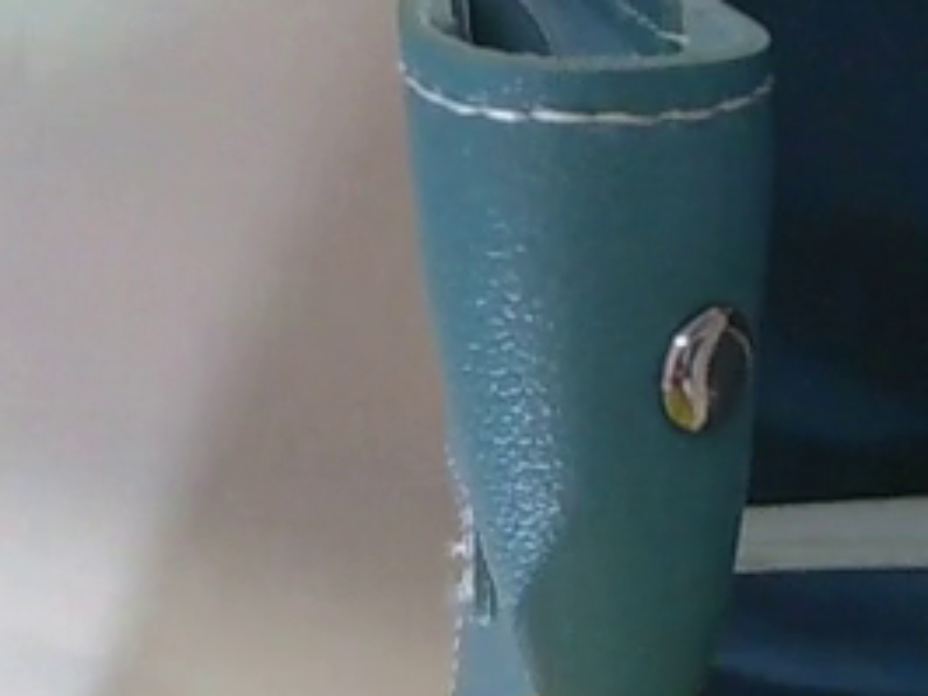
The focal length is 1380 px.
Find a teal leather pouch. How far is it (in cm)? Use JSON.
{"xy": [590, 99], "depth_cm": 6.0}
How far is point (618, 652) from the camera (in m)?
0.073
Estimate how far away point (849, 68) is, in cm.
21.1
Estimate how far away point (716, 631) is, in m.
0.076
